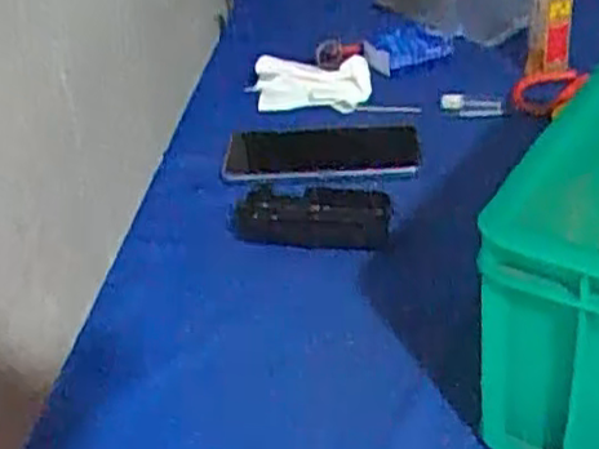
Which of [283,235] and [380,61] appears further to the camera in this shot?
[380,61]

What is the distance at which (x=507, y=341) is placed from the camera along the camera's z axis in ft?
1.343

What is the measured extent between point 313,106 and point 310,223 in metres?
0.177

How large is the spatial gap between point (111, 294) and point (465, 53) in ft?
1.299

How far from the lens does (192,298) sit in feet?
2.085

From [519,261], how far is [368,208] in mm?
249

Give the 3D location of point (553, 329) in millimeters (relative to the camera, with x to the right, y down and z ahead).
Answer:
(114, 47, 384)

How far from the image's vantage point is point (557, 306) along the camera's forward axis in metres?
0.372

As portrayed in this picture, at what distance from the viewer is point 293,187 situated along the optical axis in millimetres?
651

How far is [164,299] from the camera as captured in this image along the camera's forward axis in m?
0.642

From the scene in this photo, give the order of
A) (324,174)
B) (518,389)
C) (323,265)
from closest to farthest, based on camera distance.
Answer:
(518,389) → (323,265) → (324,174)

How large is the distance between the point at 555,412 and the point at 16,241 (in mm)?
663

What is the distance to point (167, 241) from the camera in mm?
625

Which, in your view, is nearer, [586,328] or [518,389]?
[586,328]

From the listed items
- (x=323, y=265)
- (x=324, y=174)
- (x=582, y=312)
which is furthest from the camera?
(x=324, y=174)

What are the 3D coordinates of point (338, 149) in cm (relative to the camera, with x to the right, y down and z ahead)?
(3.5, -6.6, 75.6)

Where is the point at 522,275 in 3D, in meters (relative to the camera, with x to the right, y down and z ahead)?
(0.097, 0.022, 0.373)

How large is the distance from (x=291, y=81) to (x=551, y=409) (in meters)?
0.418

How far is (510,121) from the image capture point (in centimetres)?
74.0

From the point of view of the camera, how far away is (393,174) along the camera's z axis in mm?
675

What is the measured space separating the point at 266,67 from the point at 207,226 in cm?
20.8

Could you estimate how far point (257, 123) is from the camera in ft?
2.483

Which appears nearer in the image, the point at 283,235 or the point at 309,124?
the point at 283,235
